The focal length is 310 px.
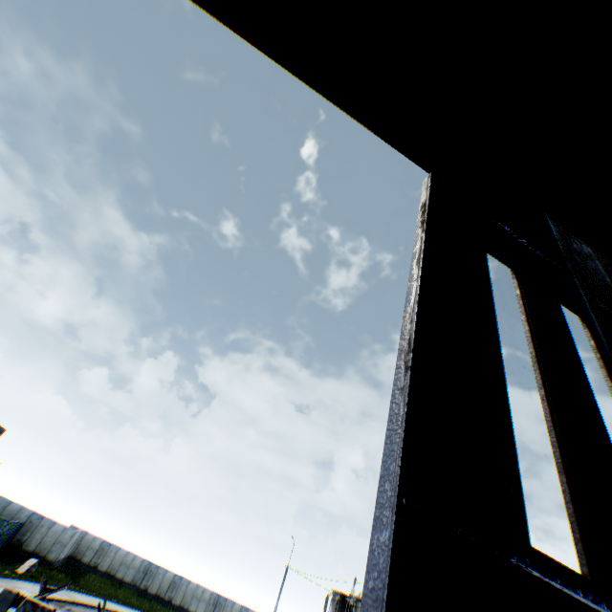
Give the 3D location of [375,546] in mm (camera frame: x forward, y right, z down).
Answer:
(1834, 416, 1441)

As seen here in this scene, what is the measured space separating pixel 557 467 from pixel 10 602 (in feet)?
93.2

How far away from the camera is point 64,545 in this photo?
32.2 meters

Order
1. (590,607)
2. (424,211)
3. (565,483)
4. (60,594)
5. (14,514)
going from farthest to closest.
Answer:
(14,514) > (60,594) > (424,211) > (565,483) > (590,607)

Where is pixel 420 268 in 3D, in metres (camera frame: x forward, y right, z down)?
(3.58, 1.34, -0.44)

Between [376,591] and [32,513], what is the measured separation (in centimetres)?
4720

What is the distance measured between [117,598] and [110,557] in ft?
38.5

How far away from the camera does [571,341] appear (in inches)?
174

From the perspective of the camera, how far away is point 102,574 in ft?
133

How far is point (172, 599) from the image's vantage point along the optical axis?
42219 millimetres

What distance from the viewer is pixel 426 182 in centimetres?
548

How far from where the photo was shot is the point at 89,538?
4188 centimetres

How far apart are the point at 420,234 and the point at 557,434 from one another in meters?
2.73

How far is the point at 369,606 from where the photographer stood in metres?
1.64

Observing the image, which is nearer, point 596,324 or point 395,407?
point 395,407

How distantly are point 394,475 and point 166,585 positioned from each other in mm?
59070

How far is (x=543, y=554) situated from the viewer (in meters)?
2.22

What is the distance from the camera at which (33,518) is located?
3231 cm

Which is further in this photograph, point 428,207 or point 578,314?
point 578,314

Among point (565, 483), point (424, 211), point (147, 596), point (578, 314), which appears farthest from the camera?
point (147, 596)

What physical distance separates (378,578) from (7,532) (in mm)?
43571

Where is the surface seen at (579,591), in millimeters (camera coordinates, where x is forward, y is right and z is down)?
(2127, 1904, 1984)

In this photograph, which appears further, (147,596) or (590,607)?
(147,596)
